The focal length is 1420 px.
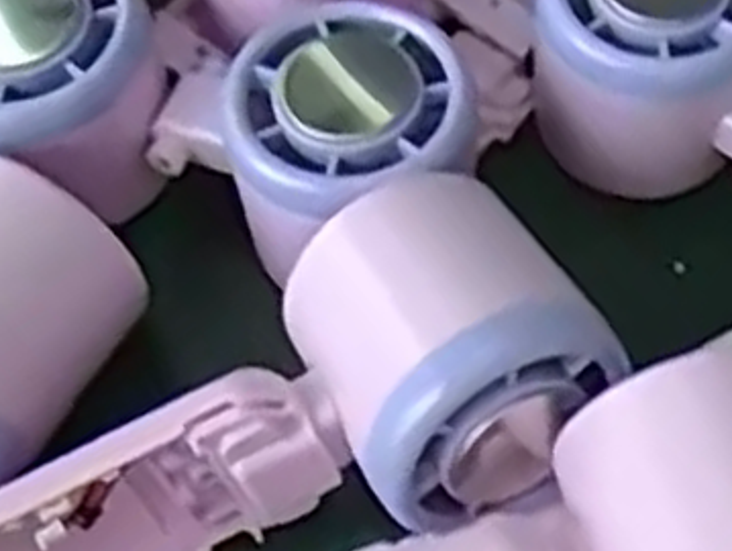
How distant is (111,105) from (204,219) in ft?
0.203

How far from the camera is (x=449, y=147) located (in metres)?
0.304

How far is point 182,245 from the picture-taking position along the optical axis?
37.9 centimetres

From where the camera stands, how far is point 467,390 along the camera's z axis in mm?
263

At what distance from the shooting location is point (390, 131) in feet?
0.999

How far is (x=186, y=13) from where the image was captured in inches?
14.89

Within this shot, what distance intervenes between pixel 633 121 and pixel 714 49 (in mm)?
27

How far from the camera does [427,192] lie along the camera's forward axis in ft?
0.958

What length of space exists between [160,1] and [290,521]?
0.145 meters

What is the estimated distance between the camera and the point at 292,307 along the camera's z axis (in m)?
0.297

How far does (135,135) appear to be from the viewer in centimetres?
33.5

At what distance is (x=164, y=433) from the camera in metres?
0.281

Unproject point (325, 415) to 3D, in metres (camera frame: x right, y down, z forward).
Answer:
(-0.008, 0.027, 0.285)

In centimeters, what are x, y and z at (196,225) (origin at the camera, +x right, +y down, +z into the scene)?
(-4.4, -1.3, 37.7)

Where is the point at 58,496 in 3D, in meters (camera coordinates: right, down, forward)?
(-0.058, 0.041, 0.278)
